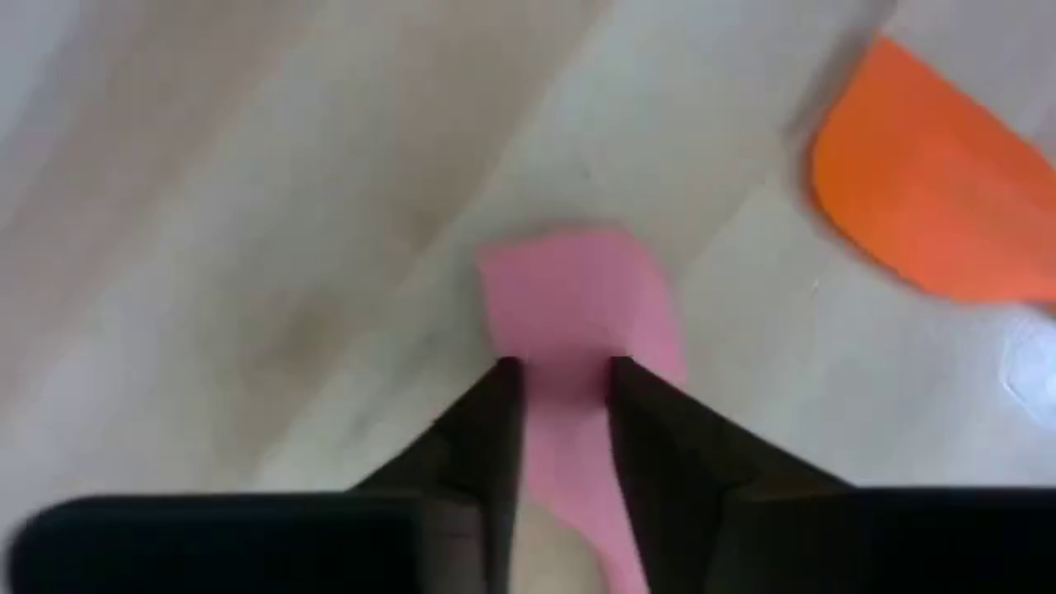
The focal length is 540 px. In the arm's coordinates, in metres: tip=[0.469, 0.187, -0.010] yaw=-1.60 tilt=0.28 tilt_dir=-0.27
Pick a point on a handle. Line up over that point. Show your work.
Handle: pixel (568, 396)
Where the gripper would land: (577, 385)
Error right in the picture ≈ -0.003 m
Error up in the picture ≈ 0.000 m
Picture right, in the arm's axes = (cos(yaw), sin(yaw)) = (cos(-1.60), sin(-1.60)) = (-0.029, -1.000)
Picture up, in the arm's axes = (-sin(yaw), cos(yaw)) = (1.000, -0.029)
Move = error right · picture right + error up · picture up = -0.003 · (-0.029, -1.000) + 0.000 · (1.000, -0.029) = (0.000, 0.003) m
New position = tip + move = (0.469, 0.187) + (0.000, 0.003) = (0.469, 0.190) m
Distance to move = √(0.000² + 0.003²) = 0.003 m
Lined up to begin with (within 0.02 m)? 0.003 < 0.02, so yes
